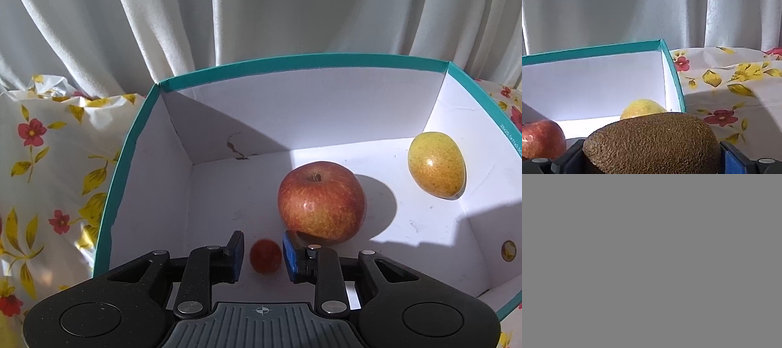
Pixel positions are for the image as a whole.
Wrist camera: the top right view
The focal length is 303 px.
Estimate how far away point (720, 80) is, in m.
0.485
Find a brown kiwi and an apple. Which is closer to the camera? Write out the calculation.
Brown kiwi: at (651, 157), depth ≈ 11.4 cm
Apple: at (538, 139), depth ≈ 31.0 cm
Comparison: 11.4 < 31.0
Closer: brown kiwi
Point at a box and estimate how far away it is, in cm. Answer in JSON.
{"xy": [583, 54], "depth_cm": 38.2}
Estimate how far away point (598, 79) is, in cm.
39.9
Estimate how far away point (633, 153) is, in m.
0.114
